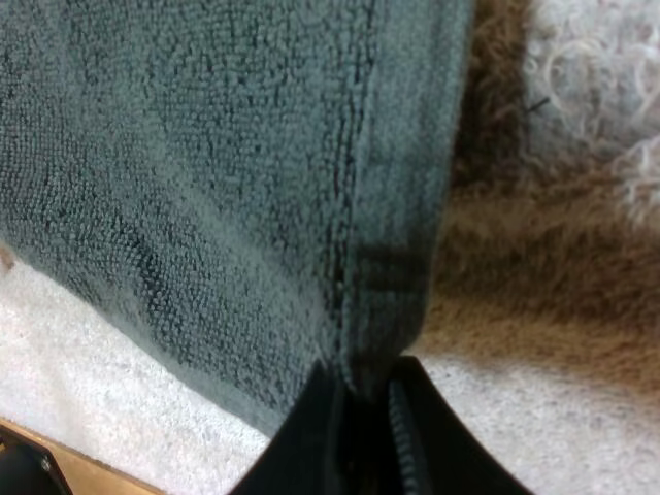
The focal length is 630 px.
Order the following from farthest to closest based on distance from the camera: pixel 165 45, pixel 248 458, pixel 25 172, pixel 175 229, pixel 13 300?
1. pixel 13 300
2. pixel 248 458
3. pixel 25 172
4. pixel 175 229
5. pixel 165 45

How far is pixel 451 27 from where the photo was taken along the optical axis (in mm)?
94

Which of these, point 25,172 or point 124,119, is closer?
point 124,119

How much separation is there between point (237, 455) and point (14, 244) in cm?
10.7

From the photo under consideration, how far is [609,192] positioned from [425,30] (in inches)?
1.67

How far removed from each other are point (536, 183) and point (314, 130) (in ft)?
0.14

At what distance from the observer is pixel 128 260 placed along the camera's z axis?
17.3cm

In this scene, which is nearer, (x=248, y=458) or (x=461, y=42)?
(x=461, y=42)

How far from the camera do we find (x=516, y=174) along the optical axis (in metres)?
0.12

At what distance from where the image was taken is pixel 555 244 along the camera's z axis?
0.386 ft

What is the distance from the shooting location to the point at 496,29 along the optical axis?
0.352 ft

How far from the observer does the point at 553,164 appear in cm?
11.2

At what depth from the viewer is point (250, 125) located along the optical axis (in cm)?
12.5

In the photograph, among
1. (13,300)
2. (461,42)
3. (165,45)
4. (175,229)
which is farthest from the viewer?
(13,300)

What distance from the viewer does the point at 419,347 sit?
151mm

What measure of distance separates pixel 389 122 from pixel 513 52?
2.6 centimetres

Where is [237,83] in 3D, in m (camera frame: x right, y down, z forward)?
(-0.019, -0.034, 0.123)

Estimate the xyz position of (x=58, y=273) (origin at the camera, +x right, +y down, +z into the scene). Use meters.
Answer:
(-0.088, 0.005, 0.200)

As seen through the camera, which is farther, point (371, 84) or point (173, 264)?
point (173, 264)

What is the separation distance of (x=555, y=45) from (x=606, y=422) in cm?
7.5

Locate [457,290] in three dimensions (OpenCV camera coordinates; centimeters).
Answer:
(2.6, 0.7, 13.7)

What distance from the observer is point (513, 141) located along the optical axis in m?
0.11
